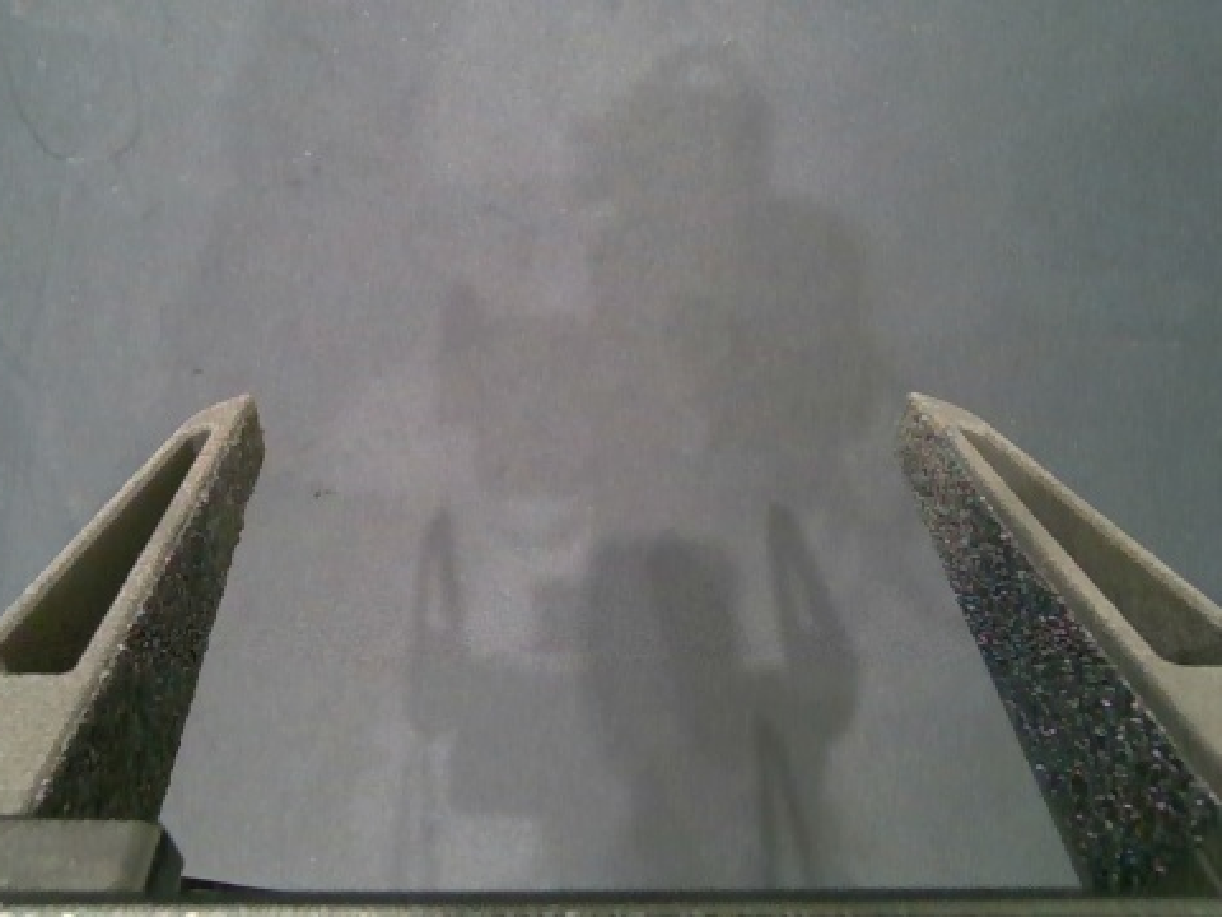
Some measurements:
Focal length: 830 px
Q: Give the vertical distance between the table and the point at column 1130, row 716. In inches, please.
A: 6.7
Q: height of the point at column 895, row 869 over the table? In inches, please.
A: 0.0
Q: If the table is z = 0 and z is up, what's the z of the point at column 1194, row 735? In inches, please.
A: 6.9
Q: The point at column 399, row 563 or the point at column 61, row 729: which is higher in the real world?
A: point at column 61, row 729
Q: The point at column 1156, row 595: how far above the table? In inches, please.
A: 6.3
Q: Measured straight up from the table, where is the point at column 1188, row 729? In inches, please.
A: 6.9
